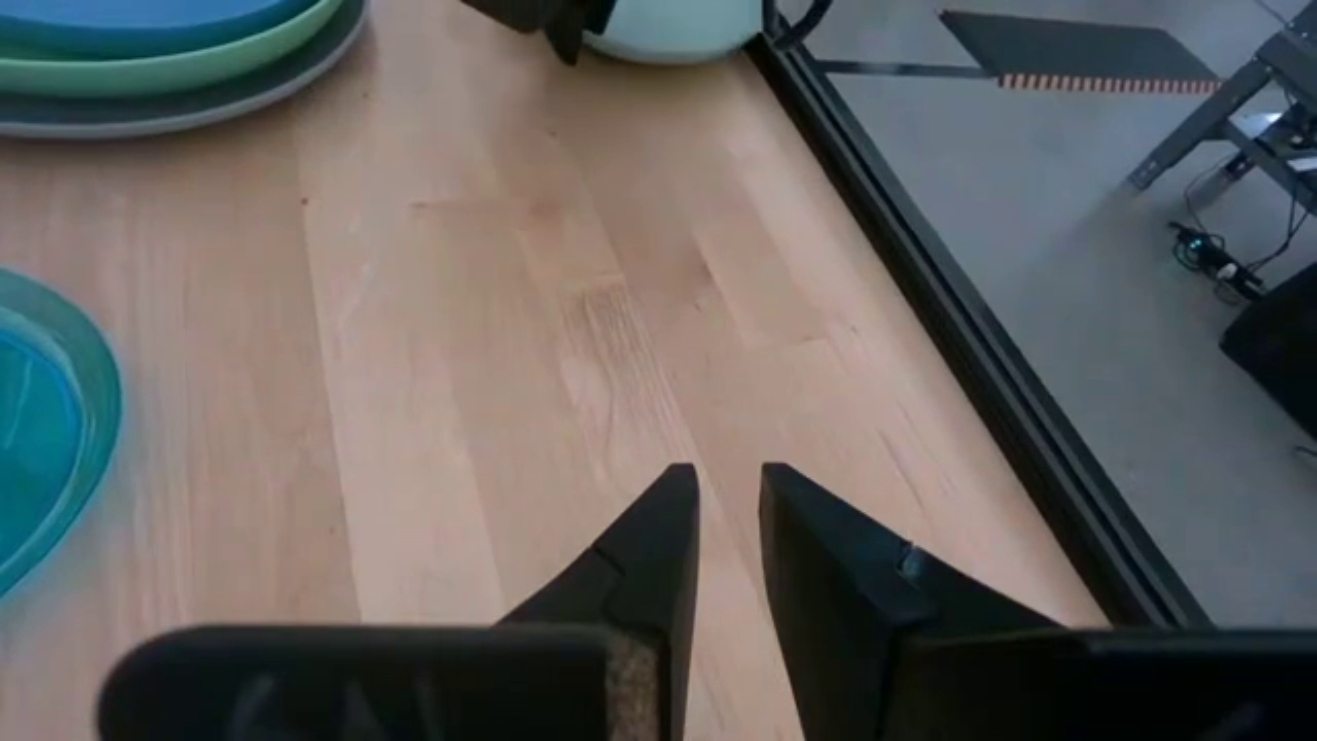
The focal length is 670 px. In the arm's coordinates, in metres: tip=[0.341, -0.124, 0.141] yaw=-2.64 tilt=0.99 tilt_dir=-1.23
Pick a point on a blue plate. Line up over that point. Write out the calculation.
Blue plate: pixel (116, 29)
Going straight down, the gripper lands at: (588, 671)
Error right in the image ≈ -0.223 m
Error up in the image ≈ 0.232 m
Image right, in the arm's axes = (cos(yaw), sin(yaw)) = (cos(-2.64), sin(-2.64)) = (-0.877, -0.481)
Image up, in the arm's axes = (-sin(yaw), cos(yaw)) = (0.481, -0.877)
Move = error right × image right + error up × image up = -0.223 × (-0.877, -0.481) + 0.232 × (0.481, -0.877) = (0.307, -0.096) m
New position = tip + move = (0.341, -0.124) + (0.307, -0.096) = (0.648, -0.220) m
Length of the move = √(0.307² + (-0.096)²) = 0.322 m
Lined up before moving (within 0.02 m)? 0.322 ≥ 0.02, so no
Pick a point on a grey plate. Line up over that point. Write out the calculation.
Grey plate: pixel (38, 116)
Going straight down, the gripper lands at: (588, 671)
Error right in the image ≈ -0.244 m
Error up in the image ≈ 0.194 m
Image right, in the arm's axes = (cos(yaw), sin(yaw)) = (cos(-2.64), sin(-2.64)) = (-0.877, -0.481)
Image up, in the arm's axes = (-sin(yaw), cos(yaw)) = (0.481, -0.877)
Move = error right × image right + error up × image up = -0.244 × (-0.877, -0.481) + 0.194 × (0.481, -0.877) = (0.307, -0.053) m
New position = tip + move = (0.341, -0.124) + (0.307, -0.053) = (0.648, -0.177) m
Length of the move = √(0.307² + (-0.053)²) = 0.312 m
Lined up before moving (within 0.02 m)? 0.312 ≥ 0.02, so no
